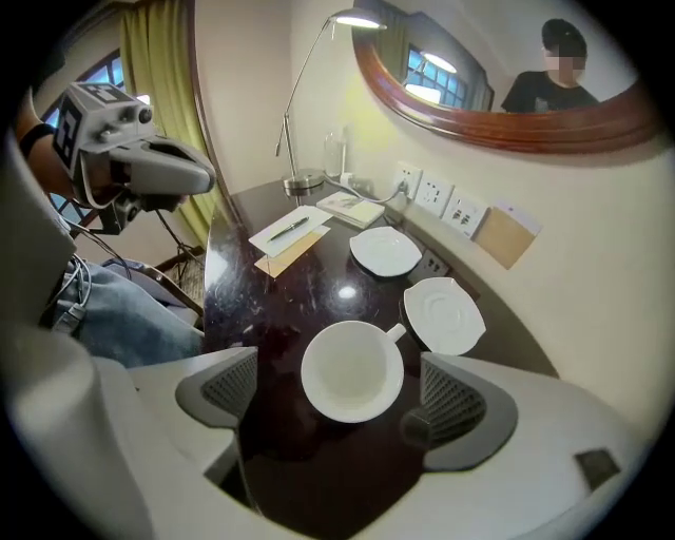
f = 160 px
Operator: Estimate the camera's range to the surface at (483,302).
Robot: Around 259 millimetres.
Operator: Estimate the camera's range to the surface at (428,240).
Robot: Around 381 millimetres.
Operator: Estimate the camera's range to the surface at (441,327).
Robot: Around 223 millimetres.
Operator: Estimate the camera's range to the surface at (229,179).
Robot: Around 906 millimetres.
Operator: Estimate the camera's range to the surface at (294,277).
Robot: Around 299 millimetres.
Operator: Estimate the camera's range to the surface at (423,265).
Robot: Around 321 millimetres.
